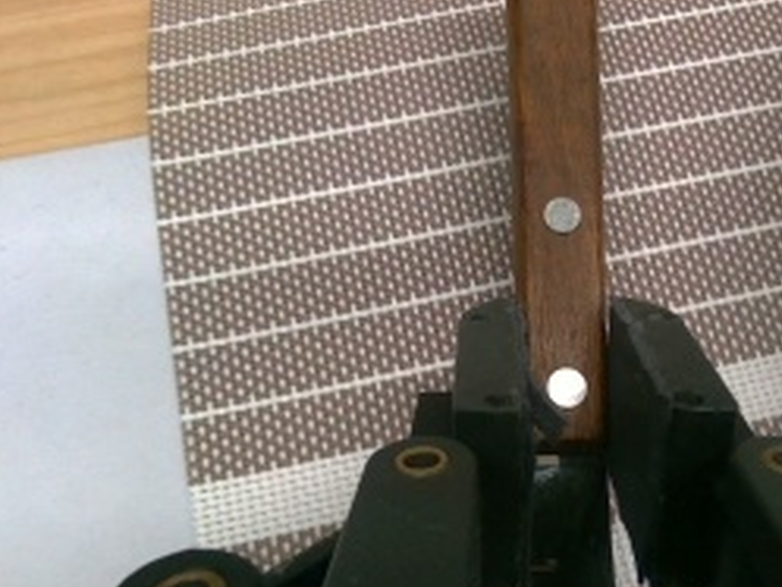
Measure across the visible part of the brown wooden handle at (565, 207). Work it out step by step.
Real size: about 1.2 cm
Edges: (516, 209), (601, 207)
Apparent size = sqrt((601 - 516)^2 + (209 - 207)^2) = 85 px
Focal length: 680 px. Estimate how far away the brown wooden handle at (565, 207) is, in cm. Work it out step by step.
Depth = focal length * real size / apparent size = 680 * 1.2 / 85 = 9.6 cm
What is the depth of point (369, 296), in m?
0.130
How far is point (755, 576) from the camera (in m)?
0.069
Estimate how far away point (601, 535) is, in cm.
9.5
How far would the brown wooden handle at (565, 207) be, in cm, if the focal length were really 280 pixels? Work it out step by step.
Depth = focal length * real size / apparent size = 280 * 1.2 / 85 = 4.0 cm
